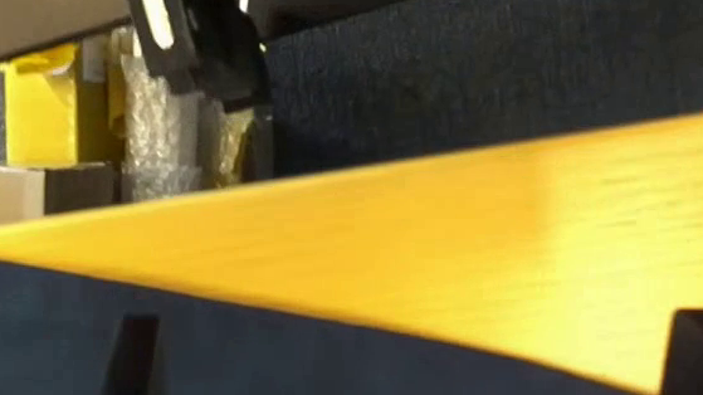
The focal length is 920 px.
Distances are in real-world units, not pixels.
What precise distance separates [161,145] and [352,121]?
1.136 ft

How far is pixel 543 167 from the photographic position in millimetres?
314

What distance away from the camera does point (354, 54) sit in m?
1.045

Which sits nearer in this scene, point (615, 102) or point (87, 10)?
point (87, 10)

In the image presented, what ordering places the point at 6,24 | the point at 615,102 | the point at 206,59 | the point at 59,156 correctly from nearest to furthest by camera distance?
the point at 206,59
the point at 6,24
the point at 59,156
the point at 615,102

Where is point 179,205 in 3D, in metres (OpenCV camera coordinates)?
(-0.061, 0.003, 0.324)

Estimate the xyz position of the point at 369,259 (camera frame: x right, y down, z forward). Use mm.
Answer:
(6, 22, 320)

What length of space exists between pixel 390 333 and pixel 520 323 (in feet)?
0.143

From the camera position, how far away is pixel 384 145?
1.049 m

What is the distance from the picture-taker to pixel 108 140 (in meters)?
0.768

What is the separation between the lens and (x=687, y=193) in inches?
12.27

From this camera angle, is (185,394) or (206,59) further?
(185,394)

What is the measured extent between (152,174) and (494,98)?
440mm

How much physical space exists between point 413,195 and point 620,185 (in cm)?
6.7

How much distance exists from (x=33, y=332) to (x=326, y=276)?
0.367 ft

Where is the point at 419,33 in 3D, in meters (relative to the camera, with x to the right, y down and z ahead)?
(0.072, -0.180, 1.039)

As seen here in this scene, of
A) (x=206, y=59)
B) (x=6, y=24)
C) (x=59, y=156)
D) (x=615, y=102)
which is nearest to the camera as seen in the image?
(x=206, y=59)

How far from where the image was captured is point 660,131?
0.311 m

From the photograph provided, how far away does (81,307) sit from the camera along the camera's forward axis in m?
0.328

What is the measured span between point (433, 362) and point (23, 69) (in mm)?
541

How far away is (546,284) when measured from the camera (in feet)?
1.039

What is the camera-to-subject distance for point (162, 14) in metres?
0.272

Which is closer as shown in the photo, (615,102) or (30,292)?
(30,292)
